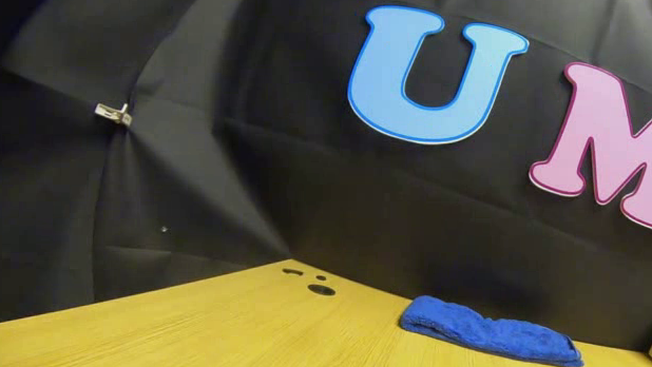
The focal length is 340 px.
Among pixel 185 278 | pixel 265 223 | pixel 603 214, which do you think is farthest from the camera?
pixel 265 223

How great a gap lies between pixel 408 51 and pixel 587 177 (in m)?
0.50

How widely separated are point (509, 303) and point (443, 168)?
0.37 m

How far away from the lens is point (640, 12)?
1.653ft

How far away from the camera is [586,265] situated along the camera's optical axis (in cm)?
55.4

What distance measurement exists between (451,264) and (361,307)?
227 millimetres

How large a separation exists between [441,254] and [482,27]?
1.940ft

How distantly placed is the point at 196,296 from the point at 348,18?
68.8 cm

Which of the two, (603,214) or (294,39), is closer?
(603,214)

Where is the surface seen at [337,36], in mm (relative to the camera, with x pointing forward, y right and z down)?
(719, -9, -376)

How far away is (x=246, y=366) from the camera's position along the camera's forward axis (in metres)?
0.31

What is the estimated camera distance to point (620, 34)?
21.02 inches

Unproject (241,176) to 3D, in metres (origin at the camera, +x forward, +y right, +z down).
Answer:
(0.798, -0.205, -0.024)

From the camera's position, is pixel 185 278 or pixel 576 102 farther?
pixel 185 278

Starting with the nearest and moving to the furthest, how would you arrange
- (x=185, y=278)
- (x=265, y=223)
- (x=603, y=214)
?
(x=603, y=214) → (x=185, y=278) → (x=265, y=223)

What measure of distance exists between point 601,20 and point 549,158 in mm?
466

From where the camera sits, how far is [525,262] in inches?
24.07

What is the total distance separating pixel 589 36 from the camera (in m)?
0.57

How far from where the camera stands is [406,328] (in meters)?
0.54

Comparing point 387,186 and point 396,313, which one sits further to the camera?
point 387,186

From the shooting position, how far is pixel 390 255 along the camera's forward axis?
73.1 cm

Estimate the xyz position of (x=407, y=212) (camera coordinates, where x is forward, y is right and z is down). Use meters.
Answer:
(0.707, 0.173, 0.070)

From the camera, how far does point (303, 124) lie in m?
0.75
